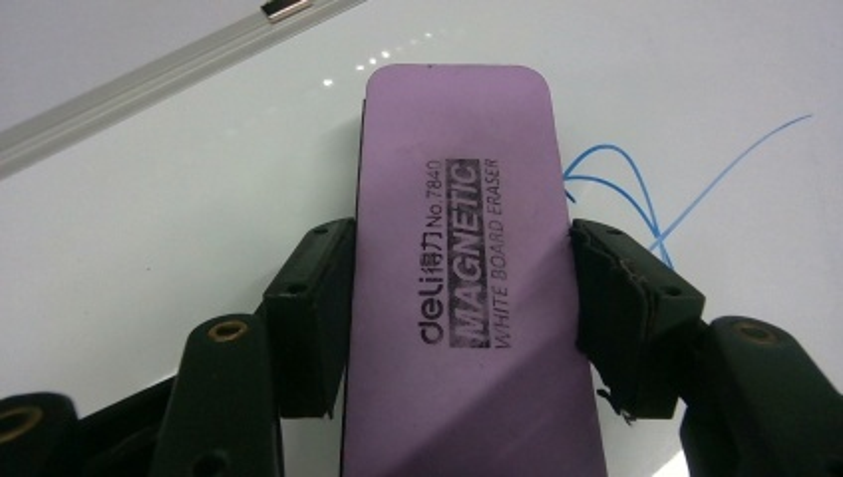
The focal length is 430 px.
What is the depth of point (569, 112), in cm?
14.9
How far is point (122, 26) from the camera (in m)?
0.175
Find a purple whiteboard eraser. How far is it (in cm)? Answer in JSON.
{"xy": [470, 398], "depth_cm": 7.8}
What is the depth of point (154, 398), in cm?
6.2
